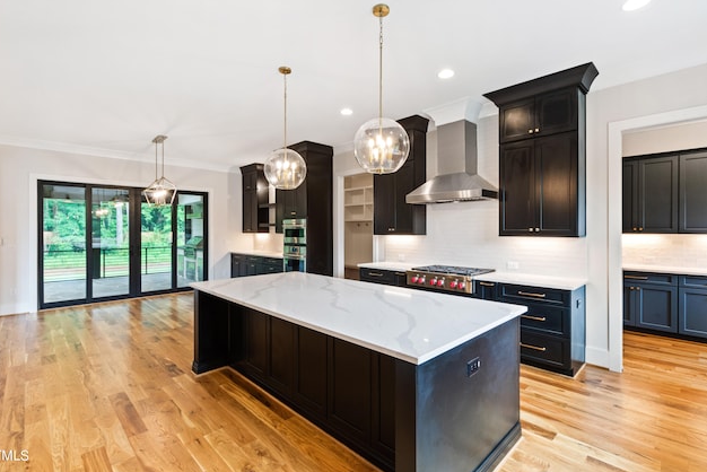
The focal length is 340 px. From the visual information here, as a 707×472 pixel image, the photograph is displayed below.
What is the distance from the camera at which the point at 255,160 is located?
724 centimetres

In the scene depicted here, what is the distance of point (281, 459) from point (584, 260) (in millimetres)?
3312

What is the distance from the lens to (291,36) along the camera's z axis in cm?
263

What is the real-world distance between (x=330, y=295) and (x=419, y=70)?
86.9 inches

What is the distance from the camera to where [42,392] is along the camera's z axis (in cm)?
288

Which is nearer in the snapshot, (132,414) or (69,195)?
(132,414)

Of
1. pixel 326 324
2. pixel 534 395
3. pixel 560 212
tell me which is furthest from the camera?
pixel 560 212

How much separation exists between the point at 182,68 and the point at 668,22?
12.6 ft

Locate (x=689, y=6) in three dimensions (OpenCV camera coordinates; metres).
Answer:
(2.22, -1.52, 2.27)

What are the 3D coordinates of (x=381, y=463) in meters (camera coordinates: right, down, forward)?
(0.16, 1.31, 1.97)

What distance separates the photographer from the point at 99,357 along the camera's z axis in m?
3.66

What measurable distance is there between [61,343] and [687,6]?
6601mm

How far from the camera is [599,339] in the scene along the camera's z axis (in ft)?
11.1

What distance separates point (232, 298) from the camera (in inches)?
102

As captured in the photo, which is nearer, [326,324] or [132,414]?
[326,324]

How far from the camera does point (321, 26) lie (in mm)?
2492

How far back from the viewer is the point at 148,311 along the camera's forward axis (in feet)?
18.5

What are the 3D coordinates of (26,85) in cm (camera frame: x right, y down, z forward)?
(-327, -151, 344)

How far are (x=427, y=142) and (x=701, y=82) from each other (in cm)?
265

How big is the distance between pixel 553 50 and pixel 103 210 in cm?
718

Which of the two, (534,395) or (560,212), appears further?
(560,212)

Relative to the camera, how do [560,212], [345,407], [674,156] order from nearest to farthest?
[345,407] → [560,212] → [674,156]

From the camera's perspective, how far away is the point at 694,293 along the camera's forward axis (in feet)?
13.3
